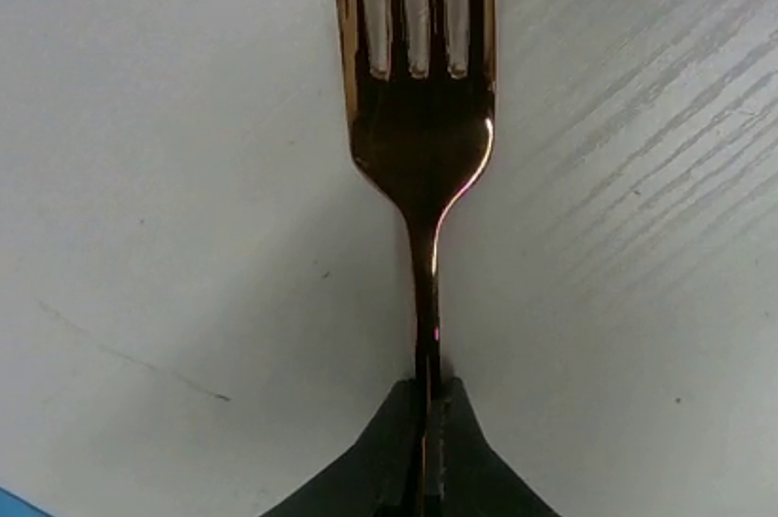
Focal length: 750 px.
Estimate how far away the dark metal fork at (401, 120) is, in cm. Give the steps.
Actual span ~ 2.4 cm
Opposite edges: (347, 123), (493, 116)
Span in the image = sqrt((493 - 347)**2 + (123 - 116)**2) = 146 px
Depth = focal length * actual span / span in the image = 750 * 2.4 / 146 = 12.3 cm
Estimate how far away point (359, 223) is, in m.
0.135
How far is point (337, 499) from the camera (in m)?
0.087
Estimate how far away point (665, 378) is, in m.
0.157
